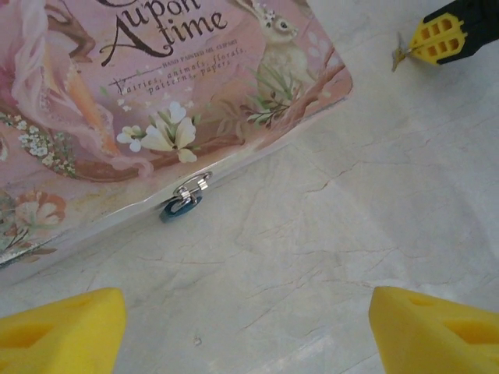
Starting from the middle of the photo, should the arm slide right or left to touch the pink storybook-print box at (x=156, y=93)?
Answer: left
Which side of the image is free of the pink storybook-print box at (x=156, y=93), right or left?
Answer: right
